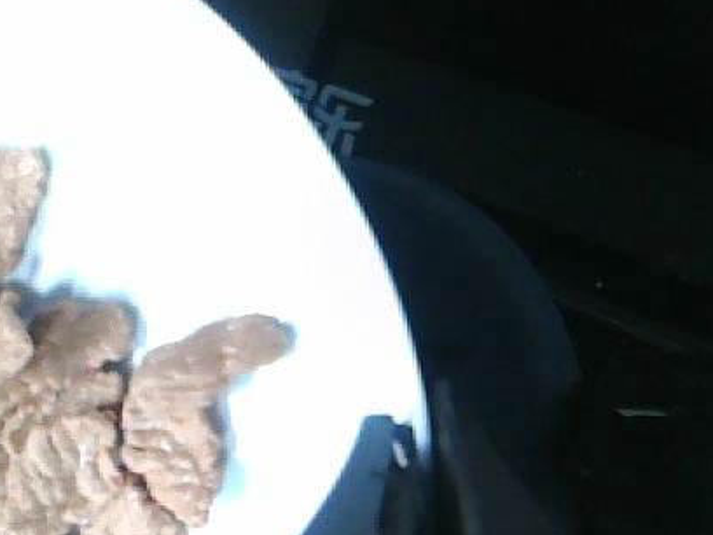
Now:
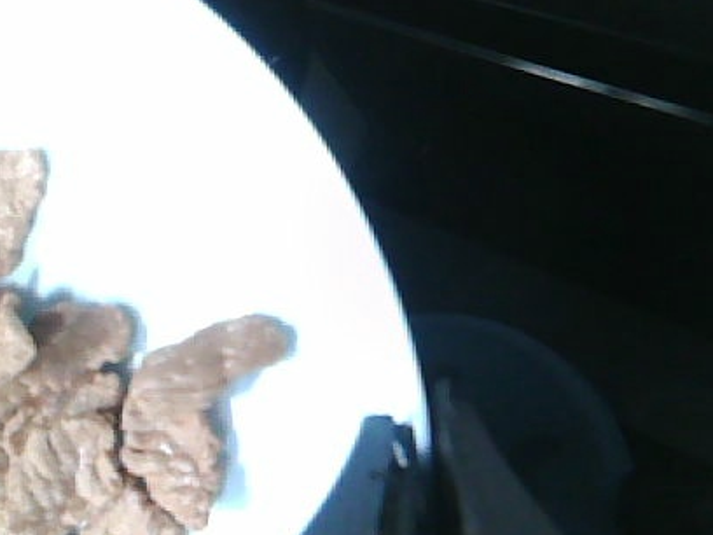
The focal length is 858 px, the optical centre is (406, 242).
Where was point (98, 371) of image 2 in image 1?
moved
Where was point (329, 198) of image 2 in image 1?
moved
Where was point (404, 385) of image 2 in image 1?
moved
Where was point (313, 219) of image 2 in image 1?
moved
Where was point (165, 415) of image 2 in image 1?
moved
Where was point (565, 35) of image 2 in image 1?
out of view
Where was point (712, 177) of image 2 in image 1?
out of view
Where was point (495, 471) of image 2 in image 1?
on the gripper
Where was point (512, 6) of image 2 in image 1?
out of view
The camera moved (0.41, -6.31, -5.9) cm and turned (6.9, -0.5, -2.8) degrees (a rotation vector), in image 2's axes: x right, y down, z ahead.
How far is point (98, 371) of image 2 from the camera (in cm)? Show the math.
In image 1: it moved, so can't triangulate
Estimated depth ~ 13.9 cm
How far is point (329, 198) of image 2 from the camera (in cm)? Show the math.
In image 1: it moved, so can't triangulate
Estimated depth ~ 11.6 cm
